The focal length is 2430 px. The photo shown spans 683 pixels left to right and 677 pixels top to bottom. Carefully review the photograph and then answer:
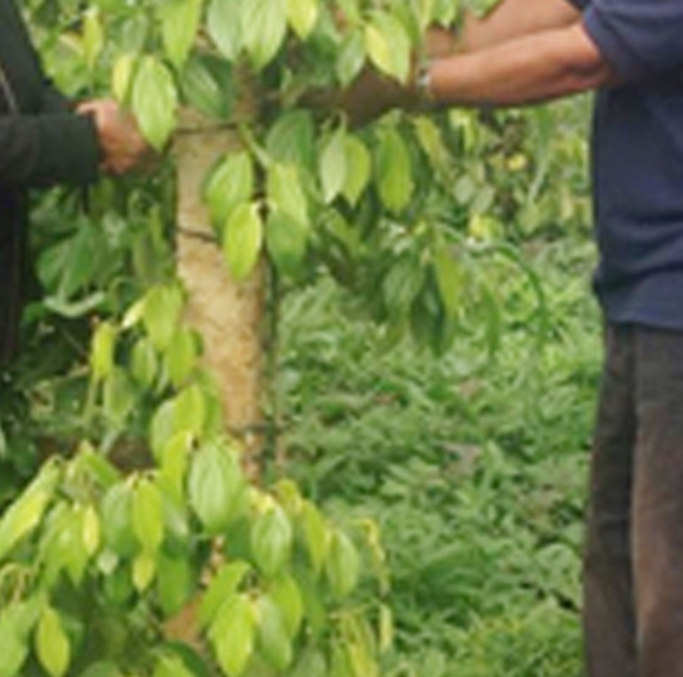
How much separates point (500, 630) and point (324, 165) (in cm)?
132

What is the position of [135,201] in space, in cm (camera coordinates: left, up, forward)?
(33, 22, 386)

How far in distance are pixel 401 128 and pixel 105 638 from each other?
879 millimetres

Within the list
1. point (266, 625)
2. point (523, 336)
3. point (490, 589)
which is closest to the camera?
point (266, 625)

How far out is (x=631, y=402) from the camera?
13.0 ft

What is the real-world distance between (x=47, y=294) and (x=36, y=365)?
21cm

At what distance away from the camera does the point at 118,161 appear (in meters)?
3.64

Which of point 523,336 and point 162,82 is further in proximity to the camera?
point 523,336

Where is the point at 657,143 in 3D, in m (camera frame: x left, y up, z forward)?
(-0.48, 0.30, 3.71)

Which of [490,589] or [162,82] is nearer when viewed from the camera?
[162,82]

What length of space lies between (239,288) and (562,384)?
2526mm

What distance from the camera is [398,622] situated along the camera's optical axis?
4586mm

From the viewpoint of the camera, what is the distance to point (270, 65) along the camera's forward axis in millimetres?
3576

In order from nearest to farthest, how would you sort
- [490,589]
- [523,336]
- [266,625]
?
[266,625]
[490,589]
[523,336]

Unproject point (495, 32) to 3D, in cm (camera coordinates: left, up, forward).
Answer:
(-25, 50, 392)

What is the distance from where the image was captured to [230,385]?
3.70 m

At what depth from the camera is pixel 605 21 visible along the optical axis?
3.53m

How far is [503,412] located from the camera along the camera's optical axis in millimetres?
5859

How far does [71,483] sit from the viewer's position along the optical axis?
135 inches

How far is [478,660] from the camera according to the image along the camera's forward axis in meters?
4.35

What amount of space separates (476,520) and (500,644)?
669mm

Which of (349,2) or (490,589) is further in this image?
(490,589)

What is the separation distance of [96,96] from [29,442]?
691mm
